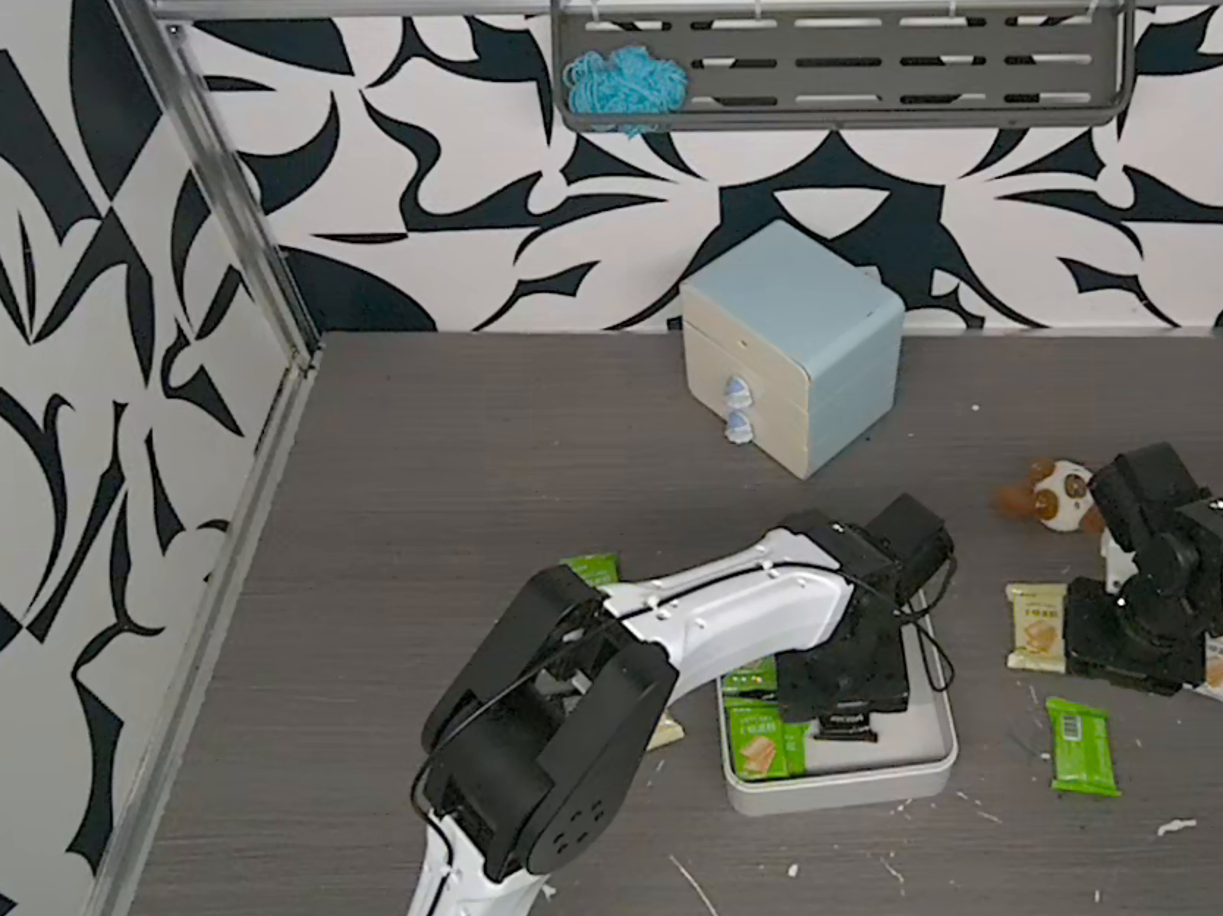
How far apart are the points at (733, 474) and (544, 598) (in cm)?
56.0
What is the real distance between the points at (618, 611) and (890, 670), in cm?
35.5
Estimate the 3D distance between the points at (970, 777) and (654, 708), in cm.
46.8
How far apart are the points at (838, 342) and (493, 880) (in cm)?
58.4
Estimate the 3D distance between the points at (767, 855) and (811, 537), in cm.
31.3
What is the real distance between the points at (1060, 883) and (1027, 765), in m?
0.095
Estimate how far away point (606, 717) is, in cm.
52.3
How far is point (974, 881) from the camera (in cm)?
86.2
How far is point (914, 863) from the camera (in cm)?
87.1
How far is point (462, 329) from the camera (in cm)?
126.2
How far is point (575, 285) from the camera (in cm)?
121.8
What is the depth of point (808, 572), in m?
0.667
